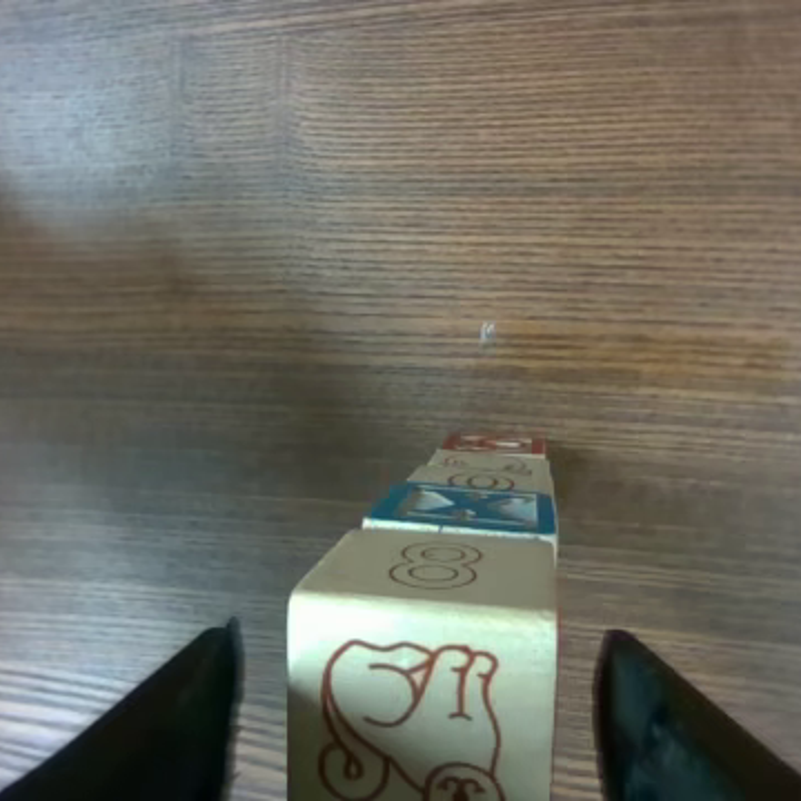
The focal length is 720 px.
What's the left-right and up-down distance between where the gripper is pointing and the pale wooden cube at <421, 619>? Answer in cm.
0.1 centimetres to the right and 1.6 centimetres up.
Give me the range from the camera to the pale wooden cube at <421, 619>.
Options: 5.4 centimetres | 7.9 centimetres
7.9 centimetres
